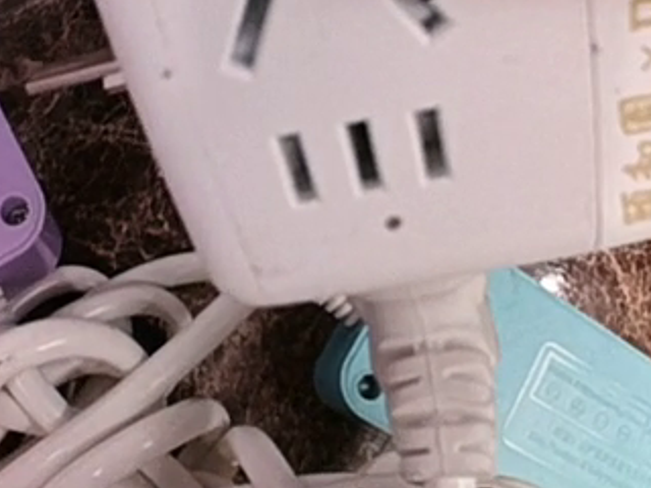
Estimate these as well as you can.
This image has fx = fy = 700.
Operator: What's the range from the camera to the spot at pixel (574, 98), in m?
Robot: 0.057 m
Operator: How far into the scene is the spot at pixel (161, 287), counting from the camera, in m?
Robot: 0.150 m
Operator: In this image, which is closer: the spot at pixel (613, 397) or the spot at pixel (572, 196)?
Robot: the spot at pixel (572, 196)
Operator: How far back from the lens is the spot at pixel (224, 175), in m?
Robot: 0.063 m
